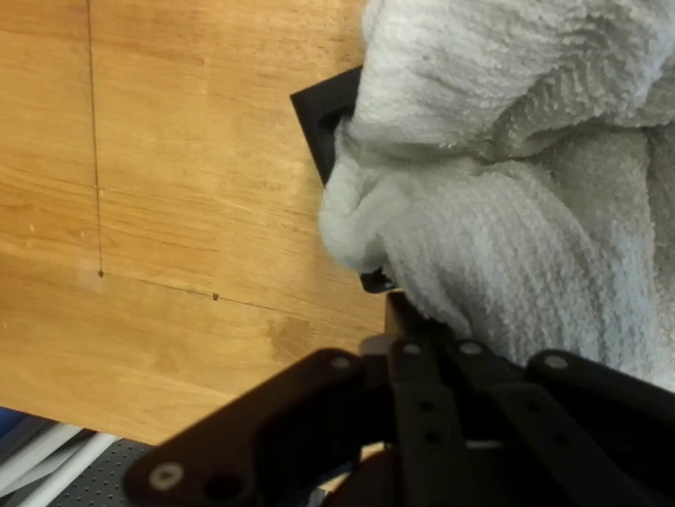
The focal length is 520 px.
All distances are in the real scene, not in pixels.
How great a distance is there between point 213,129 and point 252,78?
0.132ft

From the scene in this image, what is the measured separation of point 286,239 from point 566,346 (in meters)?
0.23

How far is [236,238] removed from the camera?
34.1 centimetres

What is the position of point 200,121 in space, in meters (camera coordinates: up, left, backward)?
(0.081, 0.085, -0.316)

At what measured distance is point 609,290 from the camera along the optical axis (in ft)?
0.43

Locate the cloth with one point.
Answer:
(526,189)

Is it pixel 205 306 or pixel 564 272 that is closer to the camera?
pixel 564 272

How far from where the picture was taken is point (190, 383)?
0.39 m

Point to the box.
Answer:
[327,105]

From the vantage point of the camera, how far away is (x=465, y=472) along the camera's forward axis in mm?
79

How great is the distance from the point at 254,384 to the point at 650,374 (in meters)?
0.29

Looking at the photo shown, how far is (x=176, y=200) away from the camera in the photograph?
13.27 inches

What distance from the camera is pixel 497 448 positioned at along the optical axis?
97mm

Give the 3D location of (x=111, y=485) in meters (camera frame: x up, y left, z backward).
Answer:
(-0.409, 0.399, -0.893)

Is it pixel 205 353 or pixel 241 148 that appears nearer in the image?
pixel 241 148

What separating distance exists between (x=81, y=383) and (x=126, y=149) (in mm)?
200

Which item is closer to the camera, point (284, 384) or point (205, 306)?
point (284, 384)

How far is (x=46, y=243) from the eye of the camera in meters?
0.36

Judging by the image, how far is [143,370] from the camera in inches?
15.44
